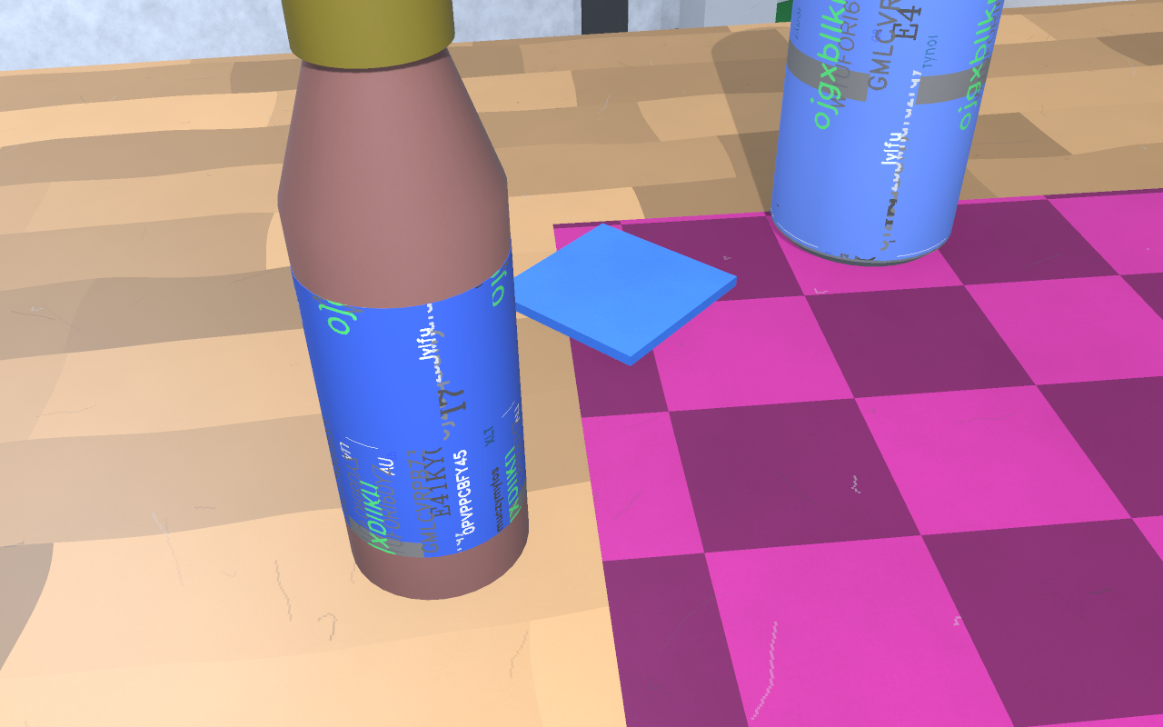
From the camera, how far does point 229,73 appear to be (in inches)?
20.59

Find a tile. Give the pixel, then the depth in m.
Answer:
(618, 292), 0.349 m

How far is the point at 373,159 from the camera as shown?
185 millimetres

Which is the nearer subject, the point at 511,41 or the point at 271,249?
the point at 271,249

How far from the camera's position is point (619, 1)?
7.343 feet

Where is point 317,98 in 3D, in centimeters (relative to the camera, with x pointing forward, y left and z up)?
(18.5, 4.7, 4.7)

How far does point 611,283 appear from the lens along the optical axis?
0.353 metres

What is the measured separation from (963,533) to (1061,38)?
38.6 centimetres

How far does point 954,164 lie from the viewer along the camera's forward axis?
0.347 m

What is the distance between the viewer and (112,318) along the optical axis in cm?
34.8

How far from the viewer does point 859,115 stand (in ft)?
1.088

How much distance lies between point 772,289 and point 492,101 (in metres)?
0.198

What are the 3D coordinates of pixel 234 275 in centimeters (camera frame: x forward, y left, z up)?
(36.9, 12.3, 3.1)

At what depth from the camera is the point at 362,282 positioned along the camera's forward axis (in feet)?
0.641

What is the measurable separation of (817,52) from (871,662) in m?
0.194

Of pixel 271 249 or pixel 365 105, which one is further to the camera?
pixel 271 249

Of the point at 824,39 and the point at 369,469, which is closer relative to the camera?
the point at 369,469

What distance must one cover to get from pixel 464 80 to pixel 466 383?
0.331 meters
